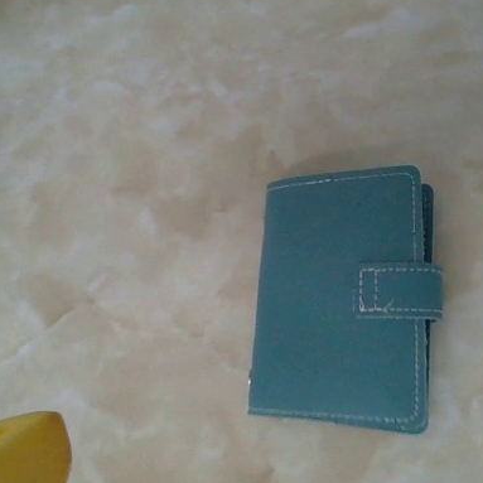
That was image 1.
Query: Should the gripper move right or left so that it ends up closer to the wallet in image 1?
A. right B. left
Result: A. right
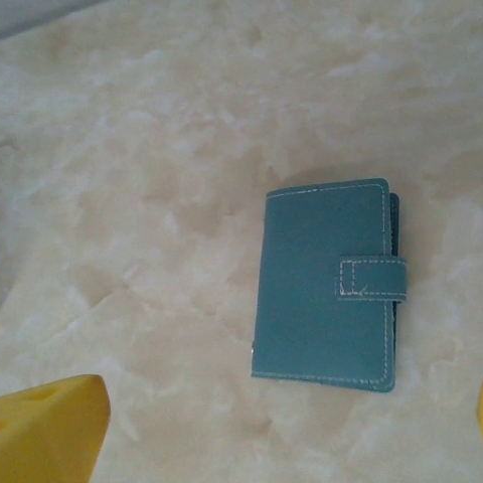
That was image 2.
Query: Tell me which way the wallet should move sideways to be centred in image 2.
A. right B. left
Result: B. left
